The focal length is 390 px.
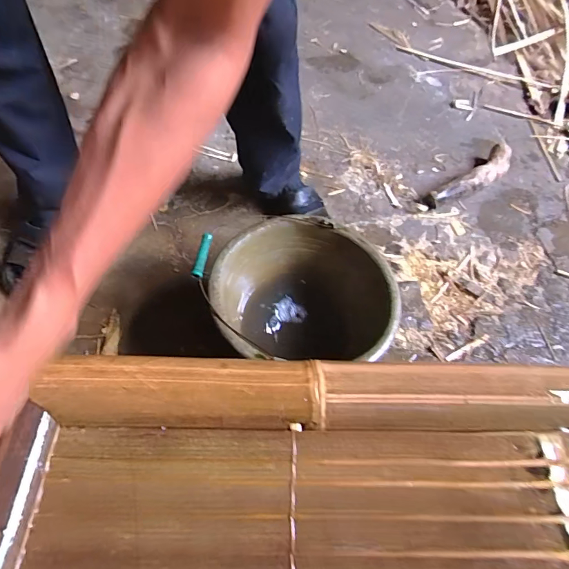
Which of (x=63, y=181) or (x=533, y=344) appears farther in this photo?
(x=533, y=344)

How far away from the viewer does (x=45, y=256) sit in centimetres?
25.8

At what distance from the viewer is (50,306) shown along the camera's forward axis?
255mm

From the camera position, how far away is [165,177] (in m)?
0.267

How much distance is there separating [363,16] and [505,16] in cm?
52.4

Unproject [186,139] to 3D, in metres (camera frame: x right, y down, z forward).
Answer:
(-0.066, -0.097, 0.260)

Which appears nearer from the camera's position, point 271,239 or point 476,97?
point 271,239

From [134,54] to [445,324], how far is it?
0.755 meters

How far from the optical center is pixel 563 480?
0.326 meters

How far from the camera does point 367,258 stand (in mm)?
648

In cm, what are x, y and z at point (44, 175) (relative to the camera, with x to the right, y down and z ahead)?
(-39.4, -17.8, 63.9)

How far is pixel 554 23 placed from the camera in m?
1.395

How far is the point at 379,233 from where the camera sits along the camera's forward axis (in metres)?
0.915

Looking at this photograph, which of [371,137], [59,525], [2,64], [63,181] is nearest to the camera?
[59,525]

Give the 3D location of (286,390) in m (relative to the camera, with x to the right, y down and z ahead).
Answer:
(0.002, 0.093, 0.342)

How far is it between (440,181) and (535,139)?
450mm

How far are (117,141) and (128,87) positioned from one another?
37 mm

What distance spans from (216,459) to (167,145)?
248 mm

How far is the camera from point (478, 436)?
1.116ft

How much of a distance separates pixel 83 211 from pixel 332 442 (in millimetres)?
263

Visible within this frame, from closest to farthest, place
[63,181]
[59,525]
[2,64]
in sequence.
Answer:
[59,525], [2,64], [63,181]

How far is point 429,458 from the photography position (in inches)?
13.11

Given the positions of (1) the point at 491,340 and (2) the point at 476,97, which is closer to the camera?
(1) the point at 491,340
